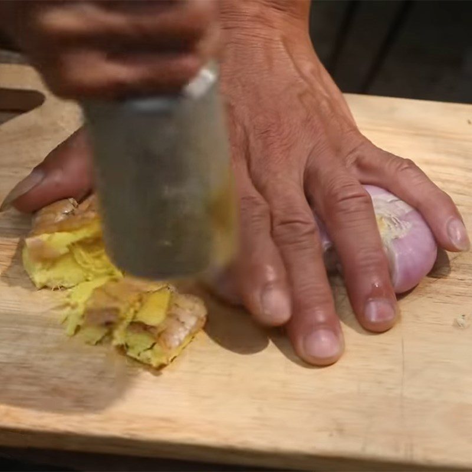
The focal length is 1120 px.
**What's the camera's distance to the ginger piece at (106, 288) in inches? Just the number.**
18.6

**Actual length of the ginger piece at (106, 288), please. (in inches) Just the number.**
3.2

